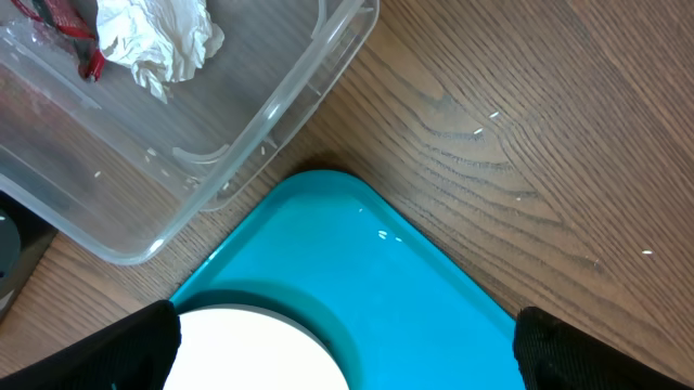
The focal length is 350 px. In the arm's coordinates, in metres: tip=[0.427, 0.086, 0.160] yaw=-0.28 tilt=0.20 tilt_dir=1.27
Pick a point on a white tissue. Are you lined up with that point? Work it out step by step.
White tissue: pixel (159, 37)
Going straight down, the gripper lands at: (347, 186)
Error right in the picture: about -0.101 m
Error up in the picture: about 0.091 m
Picture right, in the arm's axes = (cos(yaw), sin(yaw)) = (cos(-0.28), sin(-0.28)) = (0.961, -0.276)
Picture up, in the arm's axes = (-sin(yaw), cos(yaw)) = (0.276, 0.961)
Move = error right * picture right + error up * picture up = -0.101 * (0.961, -0.276) + 0.091 * (0.276, 0.961) = (-0.072, 0.115) m
Target = tip + move = (0.427, 0.086) + (-0.072, 0.115) = (0.355, 0.201) m
Length of the move = sqrt((-0.072)^2 + 0.115^2) = 0.136 m
Lined up (within 0.02 m)? 0.136 >= 0.02, so no
